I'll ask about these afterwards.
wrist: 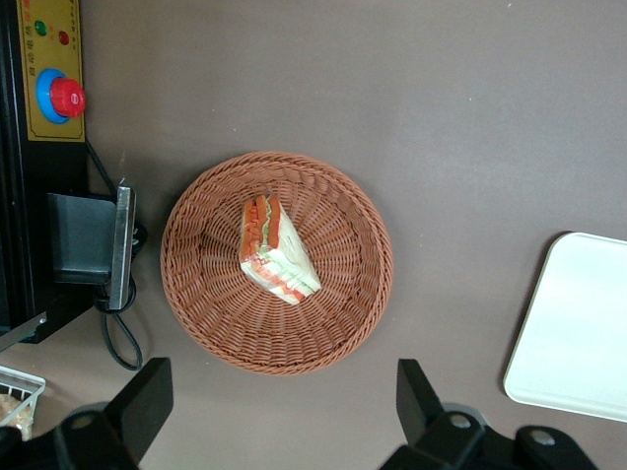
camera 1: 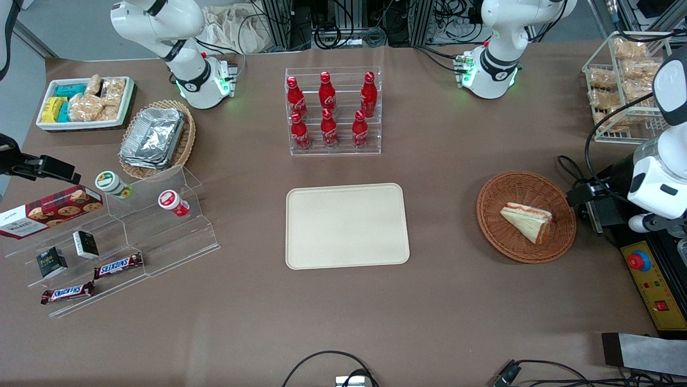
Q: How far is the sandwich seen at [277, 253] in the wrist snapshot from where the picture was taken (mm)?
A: Roughly 394 mm
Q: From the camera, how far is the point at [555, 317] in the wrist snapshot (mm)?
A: Roughly 540 mm
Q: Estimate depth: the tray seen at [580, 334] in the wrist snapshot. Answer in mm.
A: Roughly 544 mm
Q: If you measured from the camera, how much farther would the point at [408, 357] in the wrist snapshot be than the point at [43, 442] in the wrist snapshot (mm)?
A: Roughly 461 mm
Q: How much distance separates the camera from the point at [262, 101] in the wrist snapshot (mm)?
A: Roughly 492 mm
